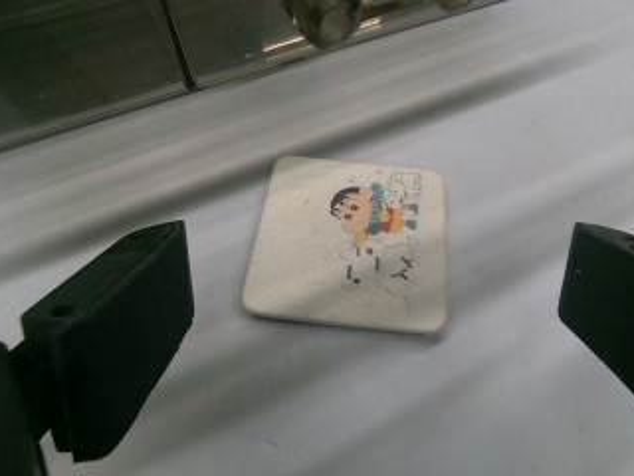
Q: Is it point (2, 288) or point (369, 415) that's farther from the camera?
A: point (2, 288)
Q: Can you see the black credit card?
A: no
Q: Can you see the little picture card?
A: yes
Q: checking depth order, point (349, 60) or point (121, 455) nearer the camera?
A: point (121, 455)
